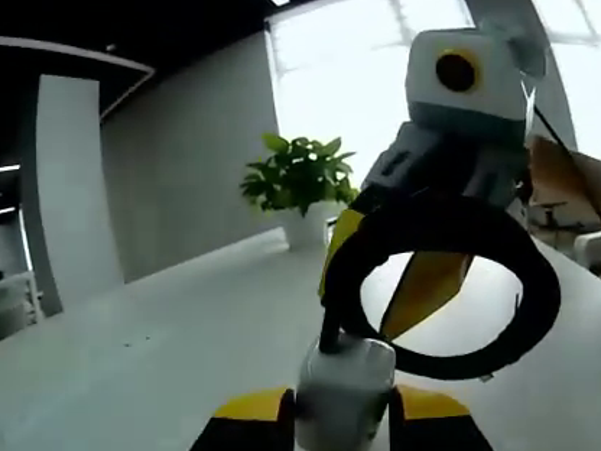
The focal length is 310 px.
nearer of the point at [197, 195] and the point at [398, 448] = the point at [398, 448]
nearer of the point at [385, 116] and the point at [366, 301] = the point at [366, 301]
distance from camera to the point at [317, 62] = 2.2 m
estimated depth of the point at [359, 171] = 2.3 m
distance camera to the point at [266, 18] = 2.3 m
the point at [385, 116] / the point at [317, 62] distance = 0.7 m
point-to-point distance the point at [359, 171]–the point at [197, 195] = 1.5 m
